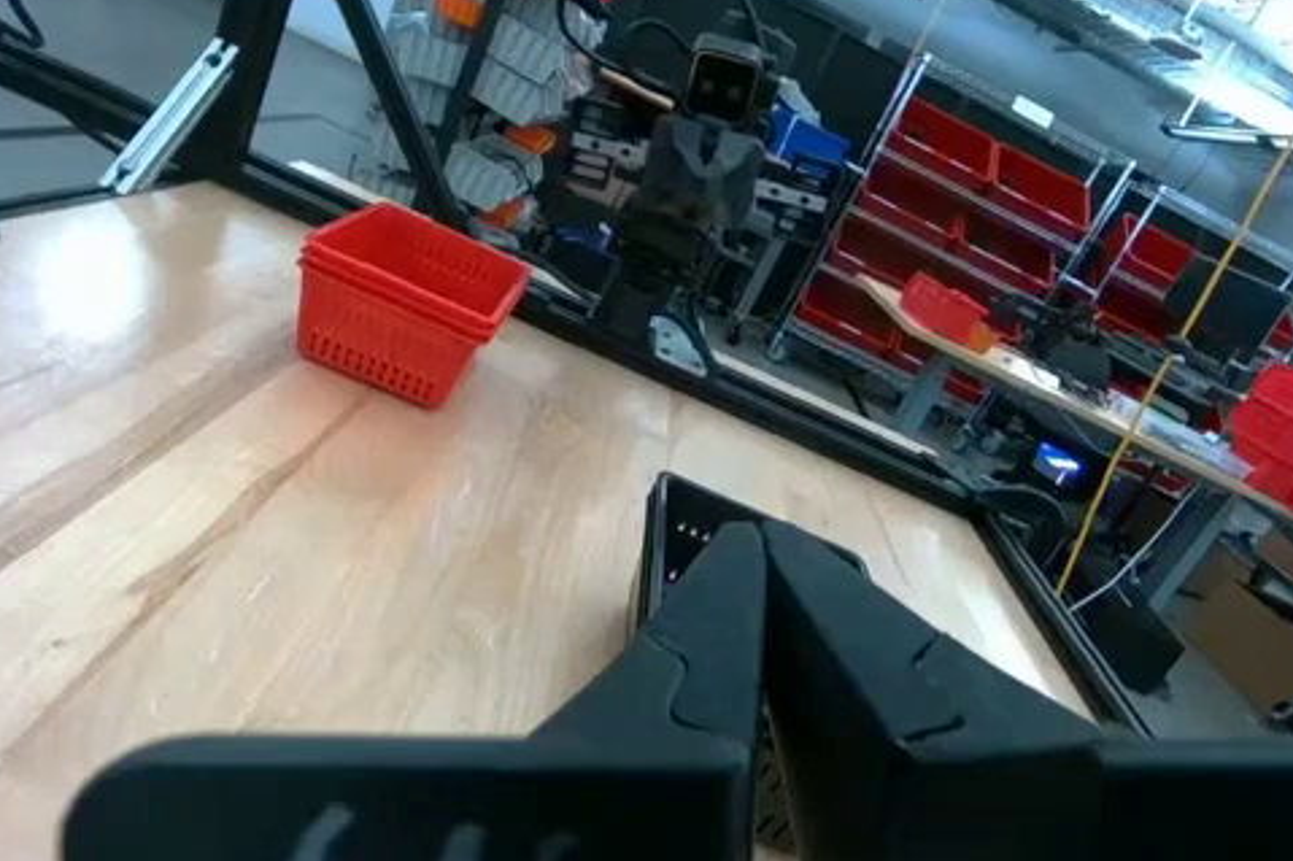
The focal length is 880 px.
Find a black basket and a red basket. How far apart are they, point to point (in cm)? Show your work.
Black basket: pixel (695, 511), depth: about 41.8 cm
Red basket: pixel (411, 292), depth: about 47.2 cm
Offset in the image plane: about 18.8 cm
Depth offset = 47.2 - 41.8 = 5.4 cm
Distance = sqrt(offset in the image plane^2 + depth offset^2) = sqrt(18.8^2 + 5.4^2) = 19.6 cm
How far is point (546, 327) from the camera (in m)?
0.736
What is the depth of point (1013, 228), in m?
4.196
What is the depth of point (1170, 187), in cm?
448.3
